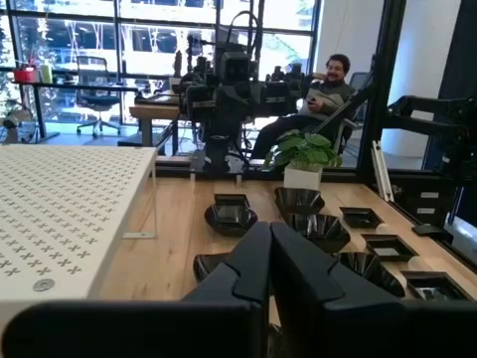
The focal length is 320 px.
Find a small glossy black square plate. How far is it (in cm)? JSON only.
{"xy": [391, 249], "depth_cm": 48.8}
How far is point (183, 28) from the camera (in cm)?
417.8
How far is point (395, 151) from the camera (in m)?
4.244
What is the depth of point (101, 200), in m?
0.271
